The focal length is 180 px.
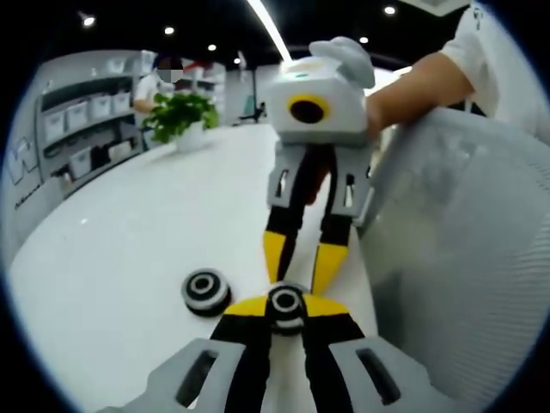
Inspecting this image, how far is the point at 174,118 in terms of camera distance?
58.0 cm

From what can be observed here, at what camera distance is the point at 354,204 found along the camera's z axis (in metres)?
0.128

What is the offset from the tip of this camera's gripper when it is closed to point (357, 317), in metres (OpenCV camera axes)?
(0.060, 0.030, 0.007)

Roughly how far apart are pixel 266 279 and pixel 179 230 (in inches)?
5.95

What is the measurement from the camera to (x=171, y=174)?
0.452 meters

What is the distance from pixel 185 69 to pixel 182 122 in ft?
10.744

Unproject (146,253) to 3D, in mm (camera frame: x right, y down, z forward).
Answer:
(-175, 56, 186)

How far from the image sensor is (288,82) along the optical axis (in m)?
0.093

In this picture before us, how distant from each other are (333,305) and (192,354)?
0.252ft

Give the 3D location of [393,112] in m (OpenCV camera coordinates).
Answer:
(0.143, -0.125, 0.174)

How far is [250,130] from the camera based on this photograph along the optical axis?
1.220 m

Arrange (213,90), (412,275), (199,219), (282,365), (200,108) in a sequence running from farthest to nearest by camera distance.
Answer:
(213,90)
(200,108)
(199,219)
(412,275)
(282,365)

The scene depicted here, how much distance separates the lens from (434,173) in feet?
0.488

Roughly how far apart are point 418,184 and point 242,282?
22.6 cm

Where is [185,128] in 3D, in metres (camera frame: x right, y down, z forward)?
(-0.398, -0.342, 0.628)

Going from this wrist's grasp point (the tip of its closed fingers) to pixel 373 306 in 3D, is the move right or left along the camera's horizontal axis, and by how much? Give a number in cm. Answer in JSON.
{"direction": "right", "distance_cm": 7.8}

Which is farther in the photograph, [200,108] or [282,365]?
[200,108]

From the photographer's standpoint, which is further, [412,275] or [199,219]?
[199,219]

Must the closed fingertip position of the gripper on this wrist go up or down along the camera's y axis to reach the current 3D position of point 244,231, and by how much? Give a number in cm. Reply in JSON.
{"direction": "up", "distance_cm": 3.2}

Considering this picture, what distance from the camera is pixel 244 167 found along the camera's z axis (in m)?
0.450

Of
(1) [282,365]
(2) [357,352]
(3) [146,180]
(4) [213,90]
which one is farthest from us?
(4) [213,90]

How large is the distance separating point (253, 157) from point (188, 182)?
0.737 ft

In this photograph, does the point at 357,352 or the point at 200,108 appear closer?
the point at 357,352

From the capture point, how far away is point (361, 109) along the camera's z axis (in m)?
0.100

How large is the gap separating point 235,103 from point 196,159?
4634 mm

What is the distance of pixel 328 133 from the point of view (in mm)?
125

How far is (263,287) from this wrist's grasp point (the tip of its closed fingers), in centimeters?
4.5
